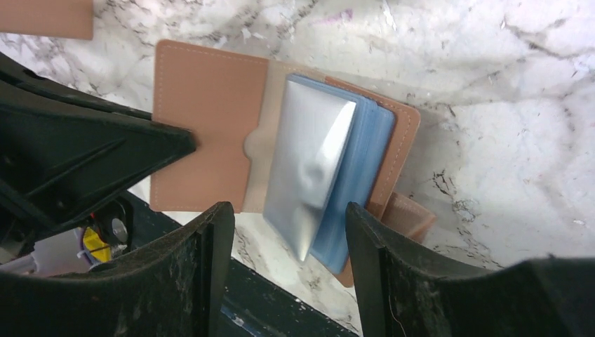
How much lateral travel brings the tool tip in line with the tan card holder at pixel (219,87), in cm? Left: 3.9 centimeters
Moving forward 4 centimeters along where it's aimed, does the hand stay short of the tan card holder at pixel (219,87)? Yes
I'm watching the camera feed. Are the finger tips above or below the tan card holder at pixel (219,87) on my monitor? Below
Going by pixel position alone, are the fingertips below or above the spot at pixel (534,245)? Above
